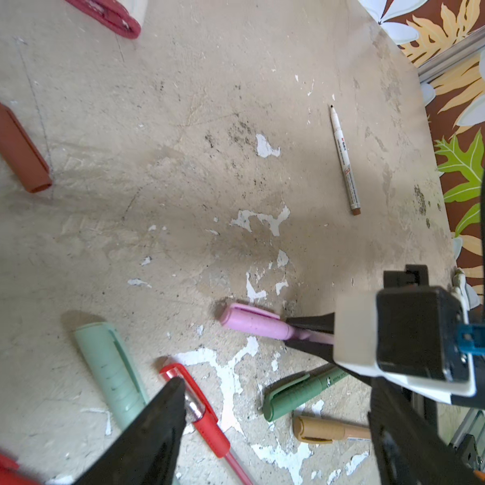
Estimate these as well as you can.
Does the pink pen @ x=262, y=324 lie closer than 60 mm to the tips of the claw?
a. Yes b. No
b
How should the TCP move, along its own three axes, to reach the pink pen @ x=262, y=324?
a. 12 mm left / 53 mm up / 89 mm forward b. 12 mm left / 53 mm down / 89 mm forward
b
